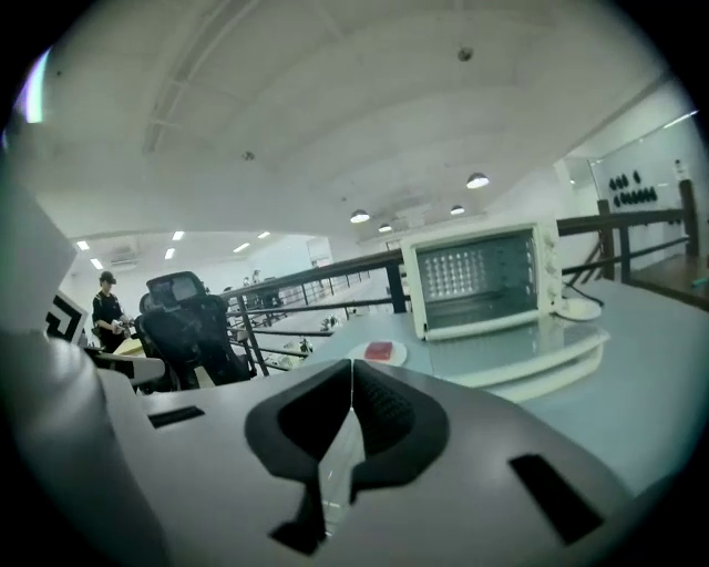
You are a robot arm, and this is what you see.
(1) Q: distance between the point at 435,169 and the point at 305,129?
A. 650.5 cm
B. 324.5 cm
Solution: B
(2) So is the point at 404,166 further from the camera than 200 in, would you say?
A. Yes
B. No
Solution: B
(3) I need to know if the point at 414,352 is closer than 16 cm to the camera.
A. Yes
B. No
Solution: B
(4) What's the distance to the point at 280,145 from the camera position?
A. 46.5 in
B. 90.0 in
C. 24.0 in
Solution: B
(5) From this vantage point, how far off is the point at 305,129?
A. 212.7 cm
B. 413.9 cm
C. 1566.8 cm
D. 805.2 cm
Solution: A
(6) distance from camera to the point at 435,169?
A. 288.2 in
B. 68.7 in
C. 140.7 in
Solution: C
